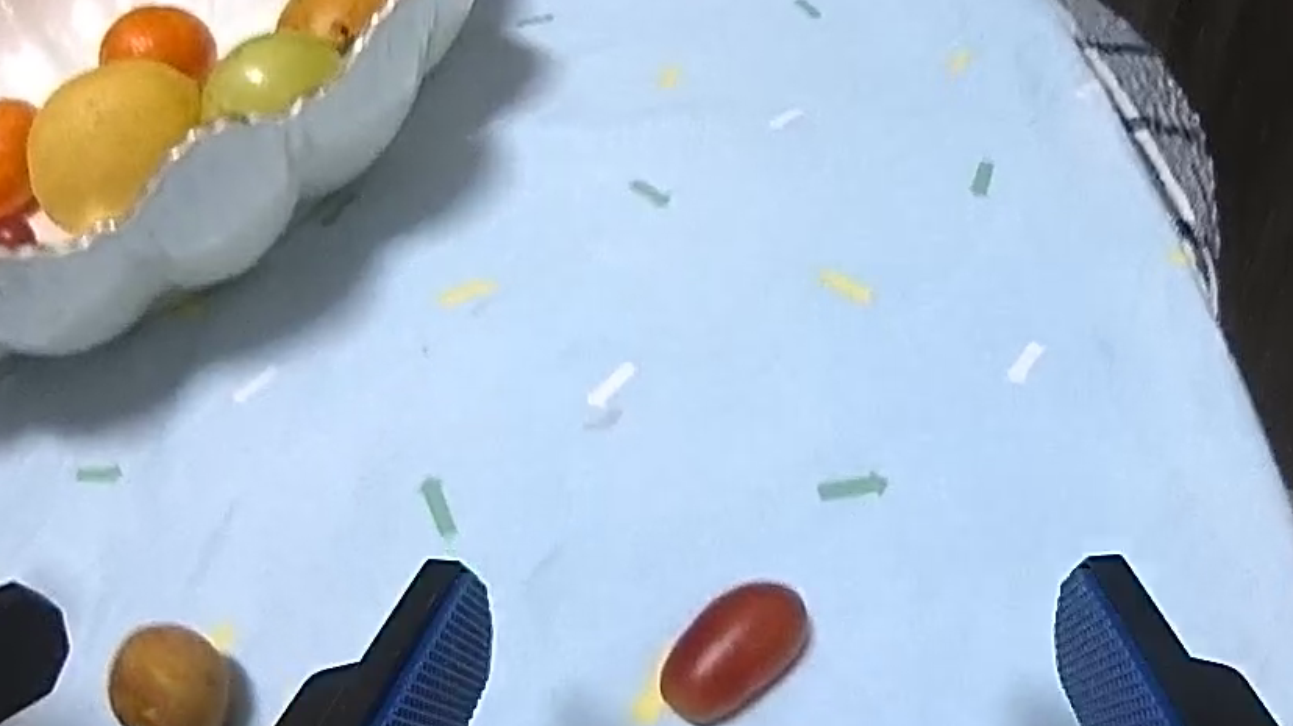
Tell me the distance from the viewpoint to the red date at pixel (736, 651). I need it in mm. Around 159 mm.
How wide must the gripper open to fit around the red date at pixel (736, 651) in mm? I'd estimate 18 mm.
